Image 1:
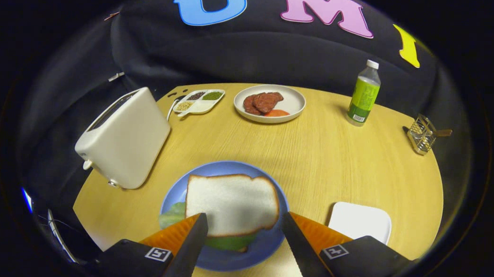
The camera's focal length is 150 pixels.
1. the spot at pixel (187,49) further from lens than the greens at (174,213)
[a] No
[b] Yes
b
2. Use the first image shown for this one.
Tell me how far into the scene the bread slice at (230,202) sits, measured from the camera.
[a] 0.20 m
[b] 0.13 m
a
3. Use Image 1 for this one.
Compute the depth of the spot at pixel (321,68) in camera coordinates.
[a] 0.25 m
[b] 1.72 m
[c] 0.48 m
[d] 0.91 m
c
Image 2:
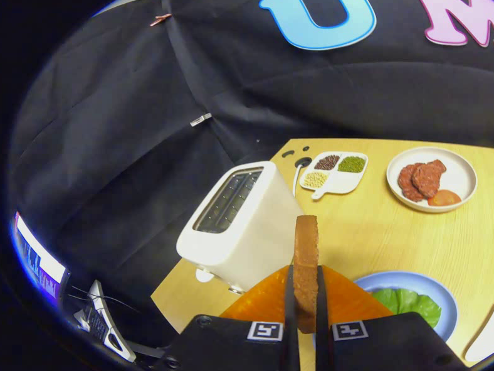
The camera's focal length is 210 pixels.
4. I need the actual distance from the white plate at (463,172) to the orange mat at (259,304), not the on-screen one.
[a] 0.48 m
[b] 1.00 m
a
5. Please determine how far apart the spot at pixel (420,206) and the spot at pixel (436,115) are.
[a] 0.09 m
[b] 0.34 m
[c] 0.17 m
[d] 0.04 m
b
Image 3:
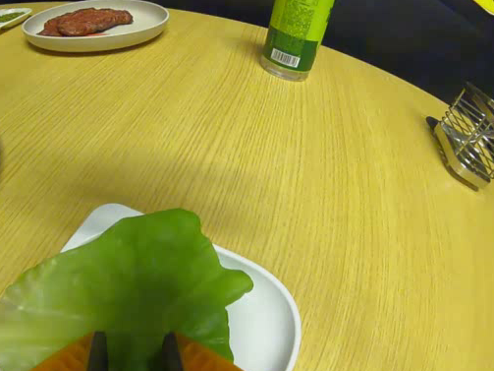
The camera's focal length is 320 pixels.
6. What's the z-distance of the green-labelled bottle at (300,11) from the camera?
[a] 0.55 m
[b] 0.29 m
b
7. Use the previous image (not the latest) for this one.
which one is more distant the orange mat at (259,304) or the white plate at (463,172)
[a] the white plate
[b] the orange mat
a
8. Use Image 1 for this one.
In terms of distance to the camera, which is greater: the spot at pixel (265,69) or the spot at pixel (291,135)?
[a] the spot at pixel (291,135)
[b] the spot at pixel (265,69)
b
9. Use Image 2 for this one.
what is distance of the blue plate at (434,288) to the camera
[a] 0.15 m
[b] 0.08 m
a
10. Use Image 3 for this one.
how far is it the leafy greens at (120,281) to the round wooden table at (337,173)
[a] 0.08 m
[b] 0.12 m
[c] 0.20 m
c
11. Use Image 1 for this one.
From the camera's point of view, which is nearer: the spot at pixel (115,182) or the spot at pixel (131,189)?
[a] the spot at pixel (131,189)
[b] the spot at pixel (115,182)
b
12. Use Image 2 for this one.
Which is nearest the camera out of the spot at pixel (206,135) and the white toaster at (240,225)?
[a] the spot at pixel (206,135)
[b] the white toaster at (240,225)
b
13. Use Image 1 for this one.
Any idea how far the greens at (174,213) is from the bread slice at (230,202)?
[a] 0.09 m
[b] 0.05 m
a
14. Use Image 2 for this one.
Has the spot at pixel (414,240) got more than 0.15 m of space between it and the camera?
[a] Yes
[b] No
a
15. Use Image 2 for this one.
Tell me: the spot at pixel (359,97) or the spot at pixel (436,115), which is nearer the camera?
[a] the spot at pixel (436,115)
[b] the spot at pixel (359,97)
a
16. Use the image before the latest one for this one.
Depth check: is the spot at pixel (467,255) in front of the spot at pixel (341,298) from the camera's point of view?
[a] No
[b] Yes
a
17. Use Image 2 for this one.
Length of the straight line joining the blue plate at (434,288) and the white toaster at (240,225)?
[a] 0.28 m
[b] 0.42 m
a
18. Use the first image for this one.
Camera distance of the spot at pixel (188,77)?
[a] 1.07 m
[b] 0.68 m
b
